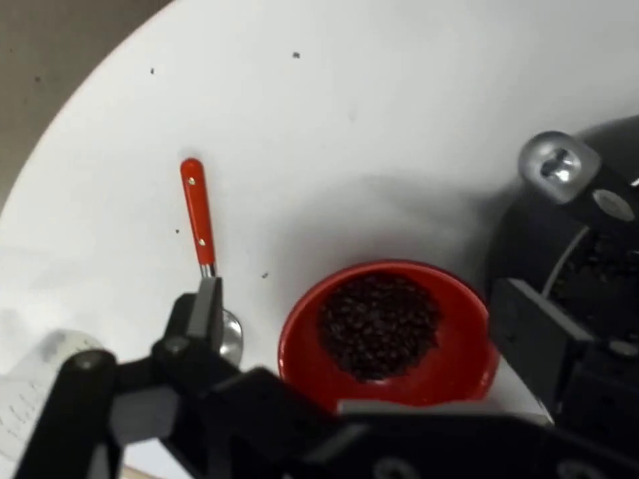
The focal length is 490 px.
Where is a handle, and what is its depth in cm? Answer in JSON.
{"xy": [192, 167], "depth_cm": 37.2}
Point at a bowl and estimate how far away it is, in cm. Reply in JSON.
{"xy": [452, 374], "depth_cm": 37.4}
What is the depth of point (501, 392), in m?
0.42
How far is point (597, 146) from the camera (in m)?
0.32
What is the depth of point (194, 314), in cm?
13.2
